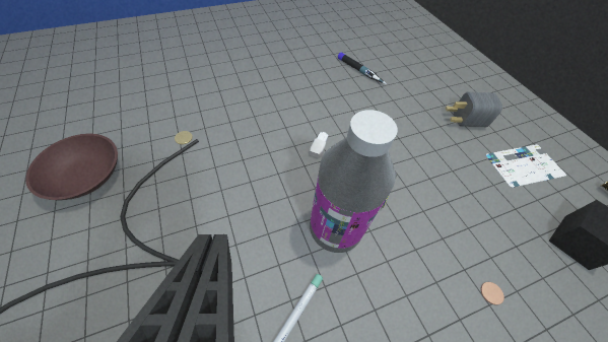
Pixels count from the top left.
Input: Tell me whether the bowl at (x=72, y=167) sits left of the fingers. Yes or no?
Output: Yes
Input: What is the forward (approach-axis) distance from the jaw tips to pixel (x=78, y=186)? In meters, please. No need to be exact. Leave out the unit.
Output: 0.19
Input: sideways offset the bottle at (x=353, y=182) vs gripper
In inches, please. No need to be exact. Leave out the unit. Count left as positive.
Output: -3
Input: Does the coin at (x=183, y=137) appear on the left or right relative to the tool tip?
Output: left
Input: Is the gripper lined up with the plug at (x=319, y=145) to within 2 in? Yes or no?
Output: No
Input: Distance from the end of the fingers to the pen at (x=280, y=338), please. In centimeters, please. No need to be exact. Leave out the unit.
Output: 17
